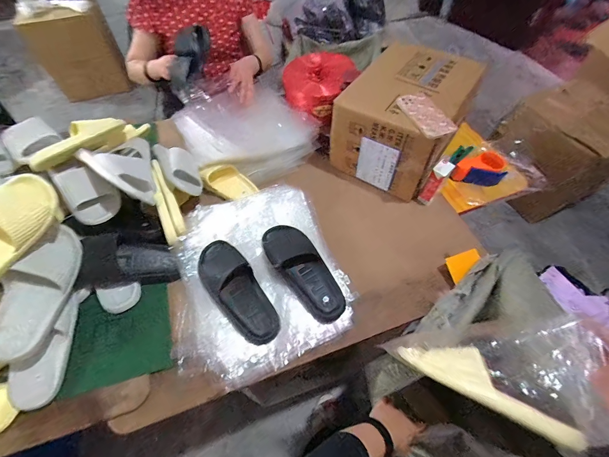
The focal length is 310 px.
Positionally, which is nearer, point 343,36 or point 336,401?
point 336,401

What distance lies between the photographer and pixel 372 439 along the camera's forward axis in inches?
17.02

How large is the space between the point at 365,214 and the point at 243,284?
0.45 m

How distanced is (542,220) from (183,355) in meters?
1.56

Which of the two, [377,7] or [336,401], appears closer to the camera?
[336,401]

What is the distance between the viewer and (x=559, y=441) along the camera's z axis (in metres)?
0.40

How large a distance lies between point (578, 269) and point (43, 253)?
2079 mm

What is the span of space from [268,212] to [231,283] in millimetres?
221

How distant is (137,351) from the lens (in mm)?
677

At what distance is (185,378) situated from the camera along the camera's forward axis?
2.159 ft

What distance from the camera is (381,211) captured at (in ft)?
3.04

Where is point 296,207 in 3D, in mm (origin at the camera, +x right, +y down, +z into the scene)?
(-22, -56, 825)

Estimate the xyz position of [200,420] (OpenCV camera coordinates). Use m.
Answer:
(-0.370, 0.686, 1.107)

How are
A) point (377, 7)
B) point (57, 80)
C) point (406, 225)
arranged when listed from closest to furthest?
point (406, 225) → point (57, 80) → point (377, 7)

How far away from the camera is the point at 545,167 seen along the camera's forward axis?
1489mm

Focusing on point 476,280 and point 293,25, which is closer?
point 476,280

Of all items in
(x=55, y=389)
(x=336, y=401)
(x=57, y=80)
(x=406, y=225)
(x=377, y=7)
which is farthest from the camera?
(x=377, y=7)

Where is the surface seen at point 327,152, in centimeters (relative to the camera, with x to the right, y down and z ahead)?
(7.1, -23.3, 95.1)

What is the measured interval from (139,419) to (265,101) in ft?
2.92

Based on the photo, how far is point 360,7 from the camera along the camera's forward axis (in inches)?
77.94

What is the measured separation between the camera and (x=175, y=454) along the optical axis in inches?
41.03

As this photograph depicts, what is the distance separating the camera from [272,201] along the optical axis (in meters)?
0.83

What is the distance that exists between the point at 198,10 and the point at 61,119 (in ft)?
4.89
